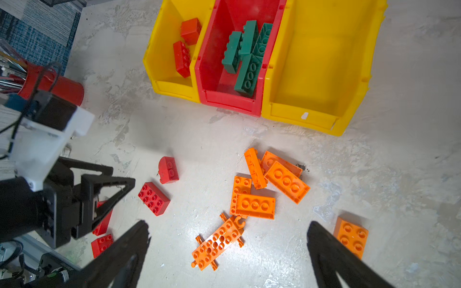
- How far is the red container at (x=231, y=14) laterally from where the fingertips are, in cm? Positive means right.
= 1.1
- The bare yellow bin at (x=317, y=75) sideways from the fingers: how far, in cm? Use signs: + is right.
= 15.9
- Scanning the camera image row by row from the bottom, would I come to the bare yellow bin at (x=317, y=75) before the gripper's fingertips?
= no
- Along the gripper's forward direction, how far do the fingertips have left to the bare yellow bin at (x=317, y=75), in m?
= 0.236
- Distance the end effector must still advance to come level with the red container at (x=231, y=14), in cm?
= 31.6
